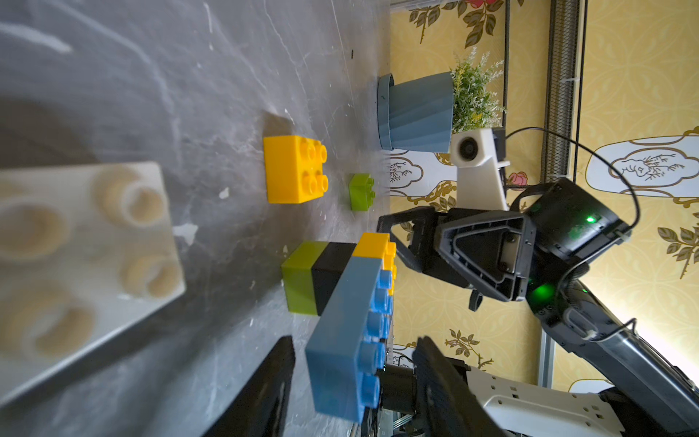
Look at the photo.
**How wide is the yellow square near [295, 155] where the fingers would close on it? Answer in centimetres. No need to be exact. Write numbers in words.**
three centimetres

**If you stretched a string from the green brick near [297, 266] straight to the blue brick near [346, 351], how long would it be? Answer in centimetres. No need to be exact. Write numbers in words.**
six centimetres

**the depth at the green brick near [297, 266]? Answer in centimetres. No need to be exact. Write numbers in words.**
fourteen centimetres

